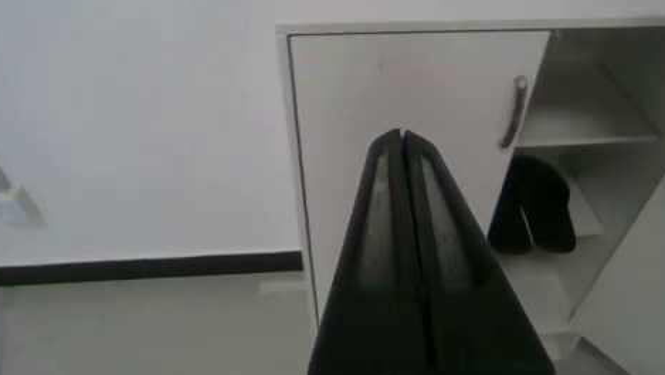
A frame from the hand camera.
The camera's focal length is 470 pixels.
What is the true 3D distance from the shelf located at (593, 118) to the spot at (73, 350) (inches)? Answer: It's about 45 in.
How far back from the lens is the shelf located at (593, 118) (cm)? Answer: That's 66 cm.
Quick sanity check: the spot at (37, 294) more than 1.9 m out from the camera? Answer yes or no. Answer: No
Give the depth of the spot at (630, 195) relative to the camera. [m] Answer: I'd say 0.71 m.
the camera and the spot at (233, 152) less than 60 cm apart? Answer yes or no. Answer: No
